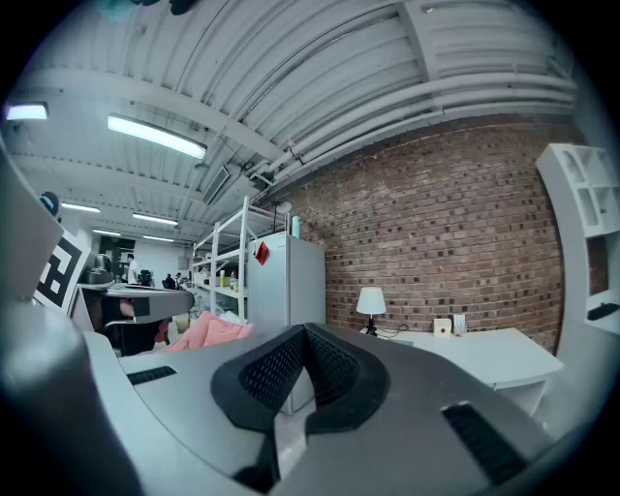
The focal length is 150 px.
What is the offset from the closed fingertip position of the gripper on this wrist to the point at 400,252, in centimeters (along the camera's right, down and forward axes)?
(68.4, -3.1, 88.4)

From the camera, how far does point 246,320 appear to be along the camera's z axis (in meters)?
1.121

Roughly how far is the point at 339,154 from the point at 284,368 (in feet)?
5.627

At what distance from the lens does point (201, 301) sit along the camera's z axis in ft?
5.409

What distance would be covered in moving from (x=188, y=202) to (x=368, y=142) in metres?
3.229

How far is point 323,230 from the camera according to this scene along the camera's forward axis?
4.718 ft

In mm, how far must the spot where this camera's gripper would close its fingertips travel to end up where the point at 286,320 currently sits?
863

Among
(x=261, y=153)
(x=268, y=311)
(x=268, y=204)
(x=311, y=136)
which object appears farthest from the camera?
(x=268, y=204)

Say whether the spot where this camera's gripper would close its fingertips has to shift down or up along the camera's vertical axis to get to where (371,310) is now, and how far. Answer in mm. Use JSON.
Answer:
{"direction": "down", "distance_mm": 330}

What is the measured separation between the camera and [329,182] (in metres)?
1.441

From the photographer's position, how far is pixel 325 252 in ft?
4.555

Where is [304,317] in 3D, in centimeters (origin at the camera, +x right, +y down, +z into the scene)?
(-3.7, 49.5, 100.9)

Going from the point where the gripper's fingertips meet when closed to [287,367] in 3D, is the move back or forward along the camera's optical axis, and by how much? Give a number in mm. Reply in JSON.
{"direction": "back", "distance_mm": 26}

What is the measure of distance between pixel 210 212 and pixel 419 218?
11.959 ft

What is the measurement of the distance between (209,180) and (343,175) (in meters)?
2.028

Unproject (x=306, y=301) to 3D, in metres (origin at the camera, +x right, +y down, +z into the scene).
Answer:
(-0.024, 0.388, 1.045)

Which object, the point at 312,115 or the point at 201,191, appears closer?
the point at 312,115

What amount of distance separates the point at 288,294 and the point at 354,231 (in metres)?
0.767

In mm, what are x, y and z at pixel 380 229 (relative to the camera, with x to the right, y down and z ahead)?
(565, -163, 1102)

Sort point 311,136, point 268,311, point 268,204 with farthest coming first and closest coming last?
point 268,204
point 311,136
point 268,311

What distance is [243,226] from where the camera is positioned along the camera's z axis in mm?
1196

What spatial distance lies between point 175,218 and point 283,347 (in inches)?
161.38

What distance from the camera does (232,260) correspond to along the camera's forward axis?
1530mm

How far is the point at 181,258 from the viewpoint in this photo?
420.5 cm

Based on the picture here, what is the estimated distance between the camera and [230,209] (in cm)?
236.7

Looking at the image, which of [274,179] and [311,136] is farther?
[274,179]

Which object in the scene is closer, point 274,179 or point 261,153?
point 261,153
